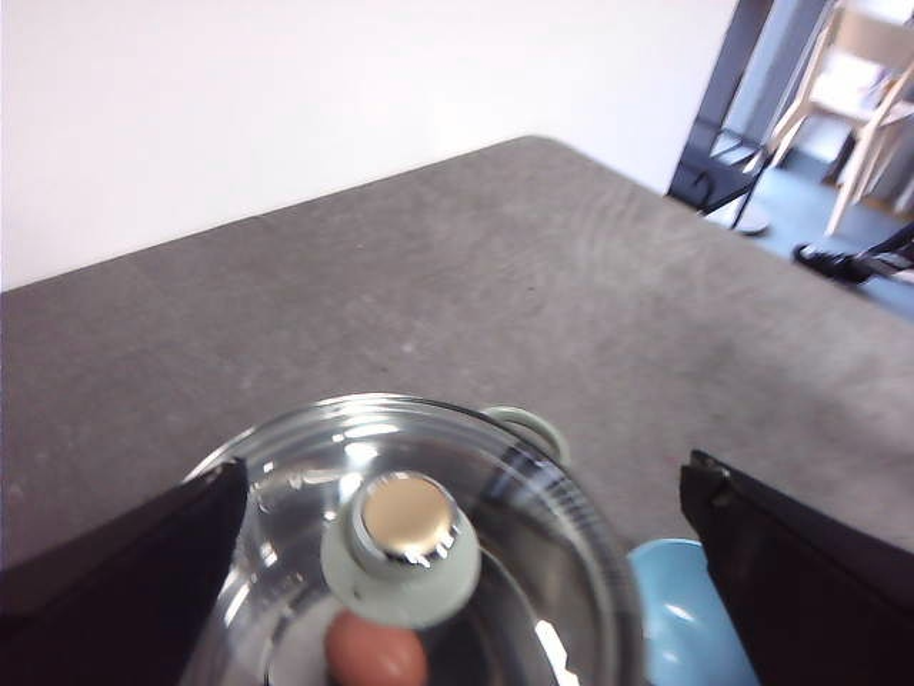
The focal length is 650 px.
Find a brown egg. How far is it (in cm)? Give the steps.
Pixel: (369, 653)
Endpoints: (324, 648), (423, 648)
Size in the image = 423 - 324 = 99 px
True size ≈ 5.4 cm
Depth = focal length · true size / size in the image = 650 · 5.4 / 99 = 35.5 cm
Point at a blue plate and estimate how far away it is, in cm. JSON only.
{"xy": [693, 643], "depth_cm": 44.2}
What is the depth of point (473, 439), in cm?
39.6
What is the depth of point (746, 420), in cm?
63.5
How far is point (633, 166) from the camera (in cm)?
146.0
